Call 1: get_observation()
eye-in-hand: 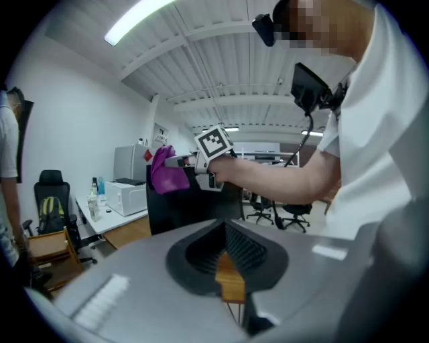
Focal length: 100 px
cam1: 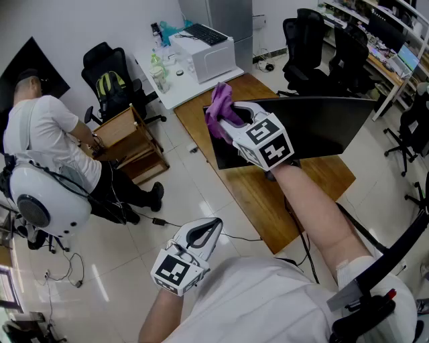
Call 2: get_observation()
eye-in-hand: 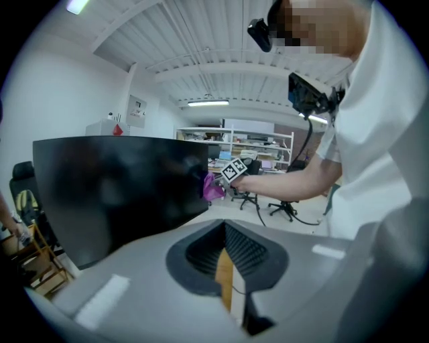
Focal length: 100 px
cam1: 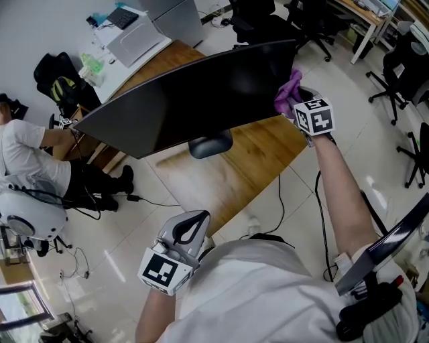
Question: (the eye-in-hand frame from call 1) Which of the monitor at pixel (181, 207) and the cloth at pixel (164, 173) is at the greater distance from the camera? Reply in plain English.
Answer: Comparing how far the monitor at pixel (181, 207) and the cloth at pixel (164, 173) are from the camera, the farther is the monitor.

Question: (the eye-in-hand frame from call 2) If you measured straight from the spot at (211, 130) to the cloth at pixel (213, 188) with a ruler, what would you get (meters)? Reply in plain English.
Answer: The actual distance between the spot at (211, 130) and the cloth at pixel (213, 188) is close to 2.87 metres.

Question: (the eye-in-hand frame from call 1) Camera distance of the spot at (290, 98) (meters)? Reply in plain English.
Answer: The distance from the camera to the spot at (290, 98) is 1.54 metres.

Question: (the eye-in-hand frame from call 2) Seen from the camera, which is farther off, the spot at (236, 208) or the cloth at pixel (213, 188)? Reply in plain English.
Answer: Between the spot at (236, 208) and the cloth at pixel (213, 188), the more distant from the lens is the spot at (236, 208).

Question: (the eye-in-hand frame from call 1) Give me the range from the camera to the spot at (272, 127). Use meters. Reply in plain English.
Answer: The distance from the camera to the spot at (272, 127) is 3.00 metres.

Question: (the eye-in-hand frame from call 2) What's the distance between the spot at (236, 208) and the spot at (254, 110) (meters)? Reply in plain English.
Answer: The distance from the spot at (236, 208) to the spot at (254, 110) is 2.94 metres.

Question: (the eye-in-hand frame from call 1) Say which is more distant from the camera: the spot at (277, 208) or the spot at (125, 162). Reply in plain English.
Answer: Ranking the spot at (277, 208) and the spot at (125, 162) by depth, the farther comes out as the spot at (277, 208).

